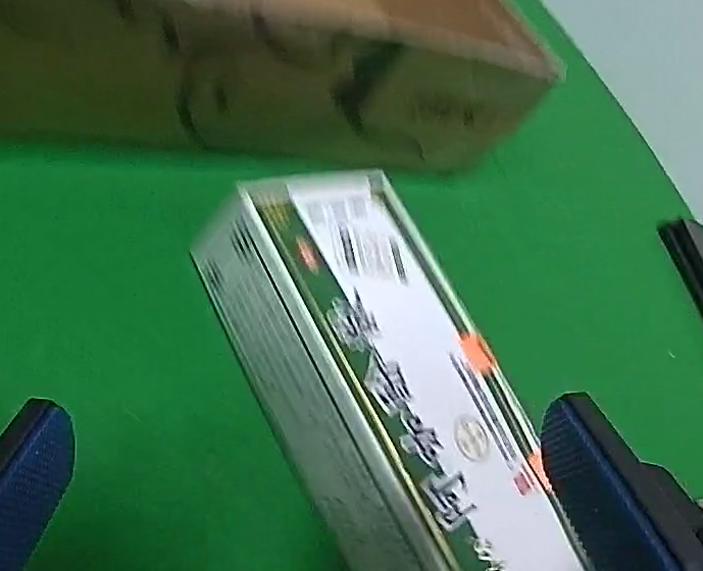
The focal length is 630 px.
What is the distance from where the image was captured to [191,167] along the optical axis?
21.9cm

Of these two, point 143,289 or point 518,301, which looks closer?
point 143,289

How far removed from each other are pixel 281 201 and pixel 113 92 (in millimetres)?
62

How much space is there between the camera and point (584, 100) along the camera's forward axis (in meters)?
0.568

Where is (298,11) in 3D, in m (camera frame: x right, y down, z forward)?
(-0.015, -0.082, 0.176)

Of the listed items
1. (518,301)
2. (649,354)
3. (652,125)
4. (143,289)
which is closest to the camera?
(143,289)

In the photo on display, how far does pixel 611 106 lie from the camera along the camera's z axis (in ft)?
2.053

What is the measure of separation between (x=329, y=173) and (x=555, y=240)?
0.165 metres

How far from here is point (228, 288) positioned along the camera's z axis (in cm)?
19.0

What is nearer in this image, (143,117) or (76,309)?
(76,309)

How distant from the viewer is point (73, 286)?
0.168m

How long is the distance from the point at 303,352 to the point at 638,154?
536 millimetres

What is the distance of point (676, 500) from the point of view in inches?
3.10

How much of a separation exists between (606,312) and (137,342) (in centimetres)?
28.2

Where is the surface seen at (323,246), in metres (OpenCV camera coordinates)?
(-0.008, -0.012, 0.187)

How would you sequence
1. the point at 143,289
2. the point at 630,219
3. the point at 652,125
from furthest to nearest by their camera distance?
the point at 652,125
the point at 630,219
the point at 143,289

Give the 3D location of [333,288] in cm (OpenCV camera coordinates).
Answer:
(-0.5, 0.1, 18.2)

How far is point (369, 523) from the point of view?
0.169m

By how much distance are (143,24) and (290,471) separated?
0.136 meters

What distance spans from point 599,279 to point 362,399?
0.256 metres

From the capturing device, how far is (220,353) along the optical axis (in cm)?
18.9

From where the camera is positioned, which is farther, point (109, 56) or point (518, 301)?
point (518, 301)

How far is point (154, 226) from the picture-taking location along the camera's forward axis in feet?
0.645
